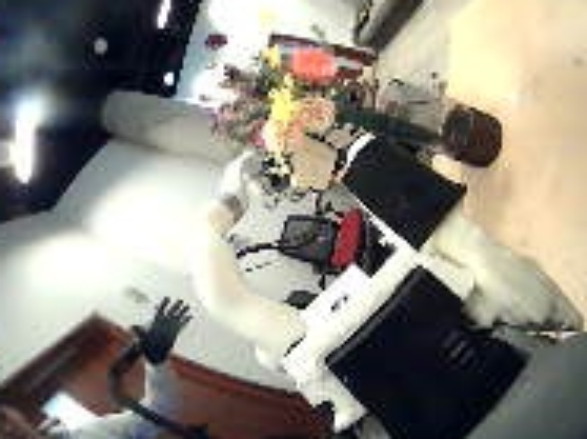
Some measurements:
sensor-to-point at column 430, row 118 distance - 0.39 metres
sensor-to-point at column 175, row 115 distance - 2.36 metres
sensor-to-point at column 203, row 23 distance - 3.16 metres
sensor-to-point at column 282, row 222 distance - 2.57 metres
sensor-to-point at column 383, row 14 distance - 2.42 metres
